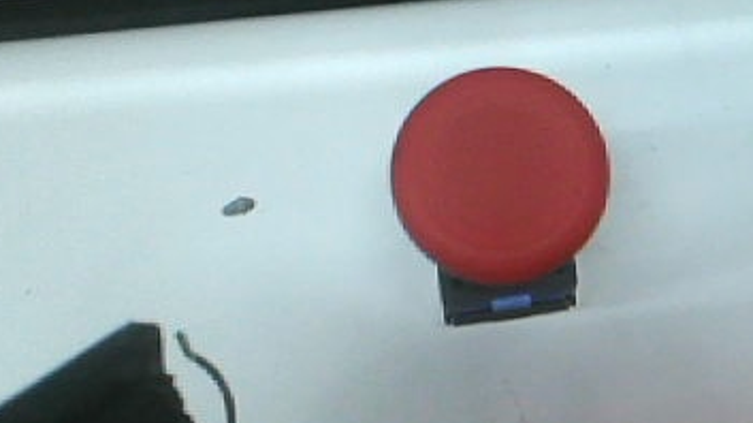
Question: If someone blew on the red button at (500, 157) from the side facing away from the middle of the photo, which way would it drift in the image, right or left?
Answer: left

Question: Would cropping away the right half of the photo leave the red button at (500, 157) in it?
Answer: no

